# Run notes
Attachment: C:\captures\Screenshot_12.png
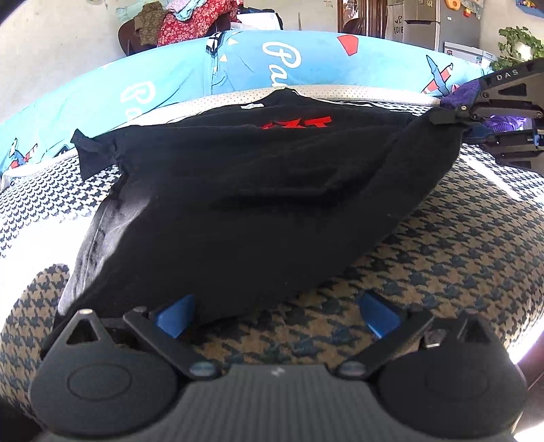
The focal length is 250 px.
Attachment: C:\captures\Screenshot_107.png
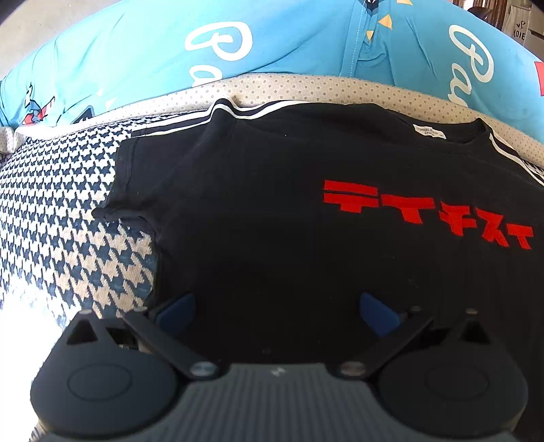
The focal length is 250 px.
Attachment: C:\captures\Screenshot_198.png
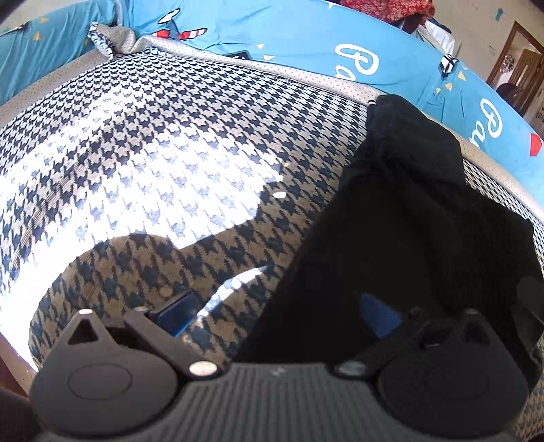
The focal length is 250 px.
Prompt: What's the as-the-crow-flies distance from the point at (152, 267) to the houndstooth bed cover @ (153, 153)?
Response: Looks like 12.9 cm.

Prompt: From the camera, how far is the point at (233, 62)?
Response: It's 38.8 cm away.

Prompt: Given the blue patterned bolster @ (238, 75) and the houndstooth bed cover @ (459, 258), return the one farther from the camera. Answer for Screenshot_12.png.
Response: The blue patterned bolster lies farther out.

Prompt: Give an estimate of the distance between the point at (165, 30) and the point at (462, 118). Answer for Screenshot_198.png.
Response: About 65.1 cm apart.

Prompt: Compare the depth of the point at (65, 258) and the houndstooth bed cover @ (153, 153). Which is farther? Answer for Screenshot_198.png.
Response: It's the houndstooth bed cover @ (153, 153).

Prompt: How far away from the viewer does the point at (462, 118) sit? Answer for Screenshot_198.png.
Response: The camera is 37.3 cm from the point at (462, 118).

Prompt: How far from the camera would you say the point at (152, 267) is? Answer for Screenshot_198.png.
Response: It's roughly 16.0 cm from the lens.

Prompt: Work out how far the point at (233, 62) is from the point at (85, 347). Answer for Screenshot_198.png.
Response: About 48.7 cm.

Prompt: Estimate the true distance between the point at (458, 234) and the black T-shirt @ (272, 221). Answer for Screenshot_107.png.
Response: Around 14.3 cm, point to point.

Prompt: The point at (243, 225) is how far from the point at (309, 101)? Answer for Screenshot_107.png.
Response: My estimate is 16.9 cm.

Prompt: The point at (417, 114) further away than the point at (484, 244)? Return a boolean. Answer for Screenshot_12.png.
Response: true

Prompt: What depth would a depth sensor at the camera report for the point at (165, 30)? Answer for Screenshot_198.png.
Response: Close to 37.4 cm.

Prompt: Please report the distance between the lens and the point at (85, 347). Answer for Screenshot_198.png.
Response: It's 5.5 cm away.

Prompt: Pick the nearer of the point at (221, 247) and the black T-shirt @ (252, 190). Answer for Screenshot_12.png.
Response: Looks like the point at (221, 247).

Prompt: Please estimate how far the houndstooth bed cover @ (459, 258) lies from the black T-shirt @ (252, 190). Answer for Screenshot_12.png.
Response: Straight line: 19.8 cm.

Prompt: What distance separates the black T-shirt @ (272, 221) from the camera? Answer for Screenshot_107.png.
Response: It's 16.5 cm away.

